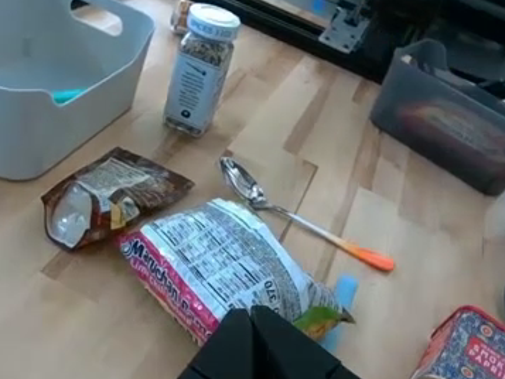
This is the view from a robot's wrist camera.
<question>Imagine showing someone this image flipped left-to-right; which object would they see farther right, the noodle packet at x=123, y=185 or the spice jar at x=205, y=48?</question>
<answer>the noodle packet</answer>
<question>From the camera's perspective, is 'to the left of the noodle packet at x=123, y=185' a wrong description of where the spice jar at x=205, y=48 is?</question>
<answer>yes</answer>
